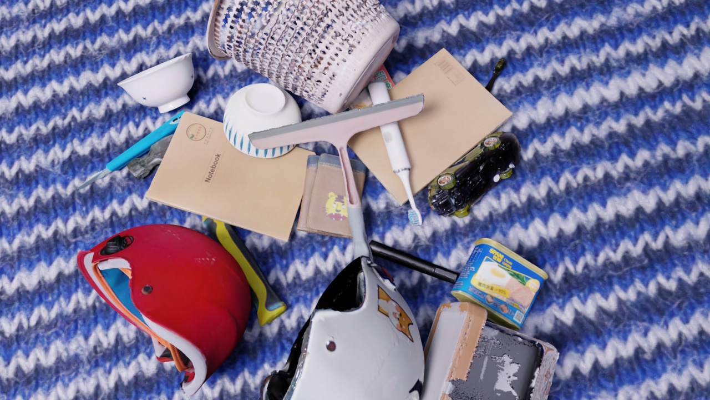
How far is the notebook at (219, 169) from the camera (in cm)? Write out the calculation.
Edges: (163, 156), (301, 199)
True size parallel to the image plane ≈ 21.1 cm
Size in the image = √((301 - 163)² + (199 - 156)²) = 145 px
Focal length ≈ 510 px
Distance from the camera = focal length · true size / size in the image = 510 · 21.1 / 145 = 74.2 cm
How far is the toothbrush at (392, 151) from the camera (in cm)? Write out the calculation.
Edges: (375, 80), (418, 225)
True size parallel to the image plane ≈ 21.3 cm
Size in the image = √((418 - 375)² + (225 - 80)²) = 151 px
Distance from the camera = focal length · true size / size in the image = 510 · 21.3 / 151 = 71.9 cm
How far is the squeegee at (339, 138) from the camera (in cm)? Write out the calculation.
Edges: (248, 136), (424, 99)
True size parallel to the image plane ≈ 24.8 cm
Size in the image = √((424 - 248)² + (136 - 99)²) = 180 px
Distance from the camera = focal length · true size / size in the image = 510 · 24.8 / 180 = 70.3 cm
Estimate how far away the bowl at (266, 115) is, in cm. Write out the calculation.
Edges: (222, 120), (301, 120)
True size parallel to the image plane ≈ 11.5 cm
Size in the image = 301 - 222 = 79 px
Distance from the camera = focal length · true size / size in the image = 510 · 11.5 / 79 = 74.2 cm
